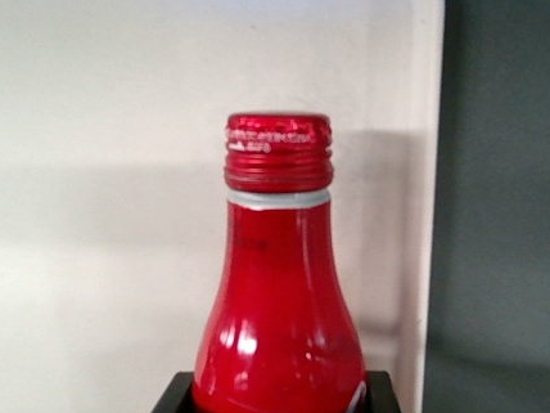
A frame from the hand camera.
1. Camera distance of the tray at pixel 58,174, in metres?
0.213 m.
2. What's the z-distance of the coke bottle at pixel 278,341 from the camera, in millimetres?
125 mm.
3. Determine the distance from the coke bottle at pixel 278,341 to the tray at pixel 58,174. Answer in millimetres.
135 mm.
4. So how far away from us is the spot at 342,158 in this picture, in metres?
0.179 m.
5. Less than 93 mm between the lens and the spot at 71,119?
No.
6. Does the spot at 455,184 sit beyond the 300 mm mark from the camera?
No.
